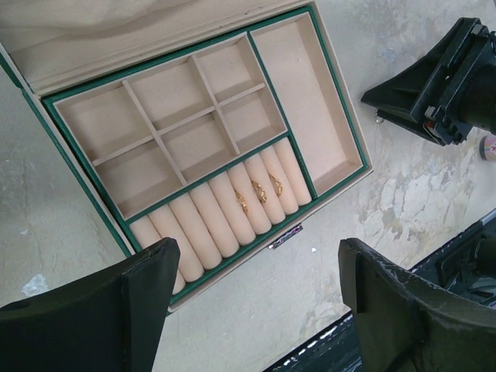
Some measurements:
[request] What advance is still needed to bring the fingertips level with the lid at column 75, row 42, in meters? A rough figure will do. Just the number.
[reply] 0.11
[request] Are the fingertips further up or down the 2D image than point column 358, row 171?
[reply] Down
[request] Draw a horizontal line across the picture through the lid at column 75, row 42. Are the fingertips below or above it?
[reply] Below
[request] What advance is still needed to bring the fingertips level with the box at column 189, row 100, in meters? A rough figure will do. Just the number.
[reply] 0.14
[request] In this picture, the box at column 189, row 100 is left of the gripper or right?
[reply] left
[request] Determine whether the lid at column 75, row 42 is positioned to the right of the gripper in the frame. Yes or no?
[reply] No
